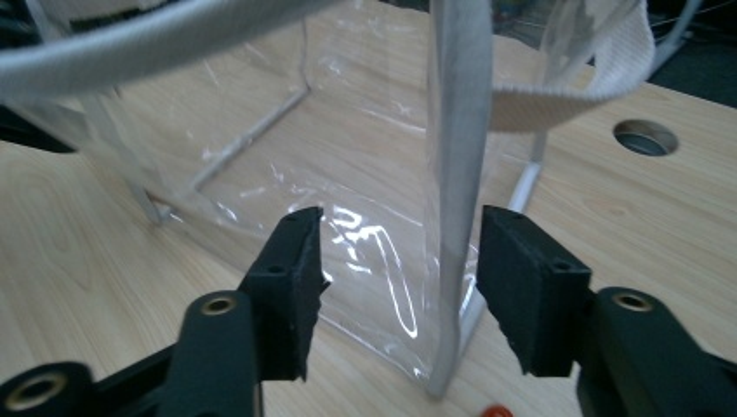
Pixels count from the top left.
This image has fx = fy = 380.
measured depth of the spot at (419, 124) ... 35cm
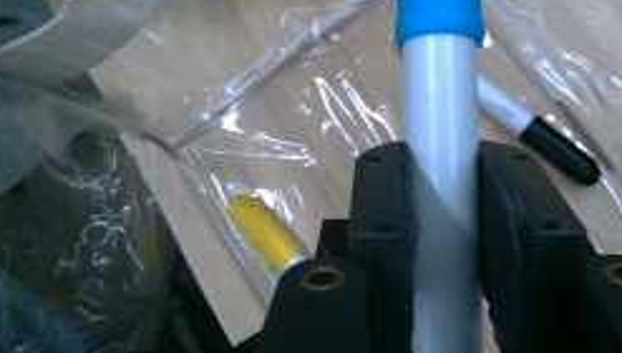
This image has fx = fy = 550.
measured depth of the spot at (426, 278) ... 10cm
